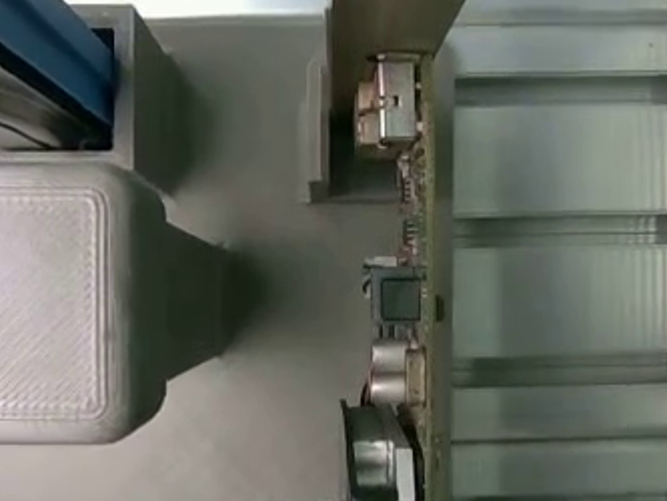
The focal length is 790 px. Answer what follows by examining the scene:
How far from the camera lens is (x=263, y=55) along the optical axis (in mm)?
223

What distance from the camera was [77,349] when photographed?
7.7 centimetres

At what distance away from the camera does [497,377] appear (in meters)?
0.222

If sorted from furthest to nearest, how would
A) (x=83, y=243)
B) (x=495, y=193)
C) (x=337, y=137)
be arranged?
(x=495, y=193) → (x=337, y=137) → (x=83, y=243)

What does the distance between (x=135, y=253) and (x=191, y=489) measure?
0.152 meters

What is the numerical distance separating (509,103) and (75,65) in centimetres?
12.1

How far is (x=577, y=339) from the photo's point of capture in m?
0.222

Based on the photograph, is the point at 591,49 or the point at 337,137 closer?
the point at 337,137

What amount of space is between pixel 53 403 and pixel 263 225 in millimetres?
145

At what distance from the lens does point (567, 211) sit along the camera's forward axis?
22.3cm

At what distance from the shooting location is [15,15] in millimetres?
128

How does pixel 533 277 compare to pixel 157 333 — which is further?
pixel 533 277

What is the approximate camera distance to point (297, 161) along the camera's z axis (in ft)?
0.723

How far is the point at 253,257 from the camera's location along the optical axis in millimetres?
219

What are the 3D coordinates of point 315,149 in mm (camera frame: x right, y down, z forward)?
(-4, -23, 187)

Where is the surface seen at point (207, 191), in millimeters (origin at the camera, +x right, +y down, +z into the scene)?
(-35, -16, 220)

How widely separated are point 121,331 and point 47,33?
0.085 m

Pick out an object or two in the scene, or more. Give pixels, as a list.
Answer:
- gpu [427, 317]
